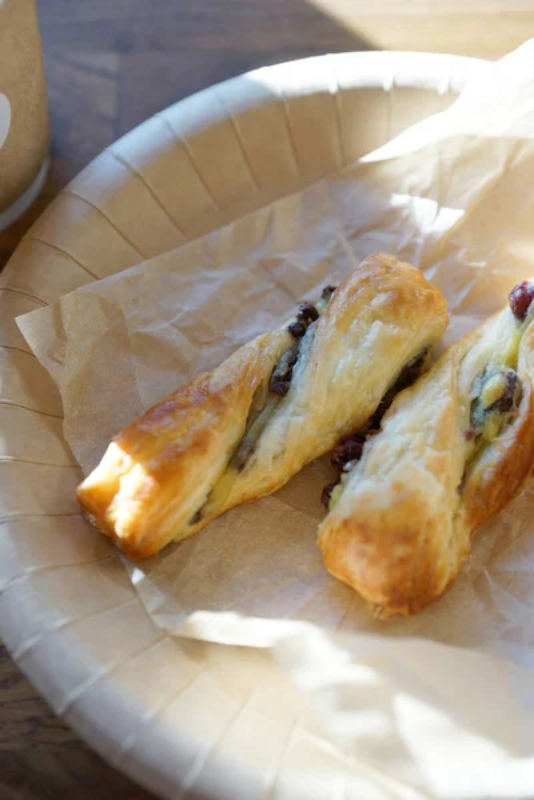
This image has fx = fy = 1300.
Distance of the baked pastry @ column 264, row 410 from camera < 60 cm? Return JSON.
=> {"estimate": true}
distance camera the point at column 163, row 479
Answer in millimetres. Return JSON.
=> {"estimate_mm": 344}
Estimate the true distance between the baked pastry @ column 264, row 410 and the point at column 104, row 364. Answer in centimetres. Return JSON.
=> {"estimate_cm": 5.0}
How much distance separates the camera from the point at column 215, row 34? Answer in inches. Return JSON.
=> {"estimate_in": 19.1}
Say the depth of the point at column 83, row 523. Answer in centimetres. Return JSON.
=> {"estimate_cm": 35.7}
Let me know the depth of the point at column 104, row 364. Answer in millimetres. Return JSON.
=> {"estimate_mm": 382}
